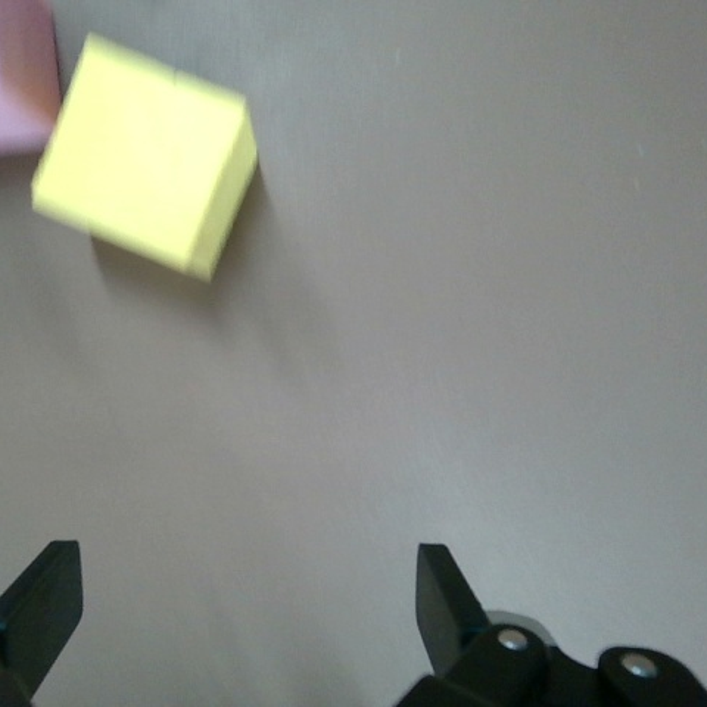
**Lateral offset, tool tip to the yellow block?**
Looks like 3.8 cm left.

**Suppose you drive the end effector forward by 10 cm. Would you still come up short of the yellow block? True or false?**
false

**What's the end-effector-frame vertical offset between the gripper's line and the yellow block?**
Moving 13.2 cm up aligns it.

